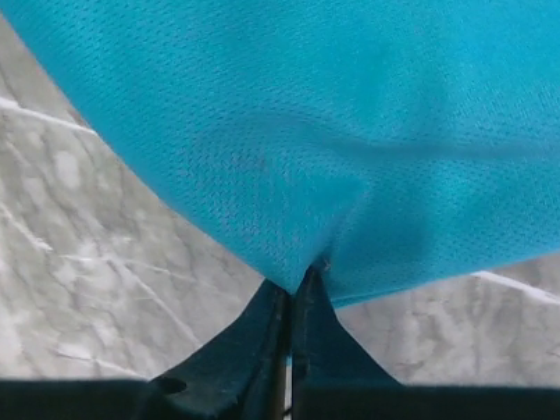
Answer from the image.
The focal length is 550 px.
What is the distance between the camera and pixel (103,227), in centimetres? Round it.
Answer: 15 cm
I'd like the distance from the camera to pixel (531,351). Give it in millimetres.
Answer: 155 mm
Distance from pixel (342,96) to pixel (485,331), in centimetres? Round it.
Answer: 8 cm
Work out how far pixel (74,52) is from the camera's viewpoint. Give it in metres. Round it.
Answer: 0.12 m
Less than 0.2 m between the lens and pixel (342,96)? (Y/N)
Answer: Y
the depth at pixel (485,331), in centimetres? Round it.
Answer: 15 cm
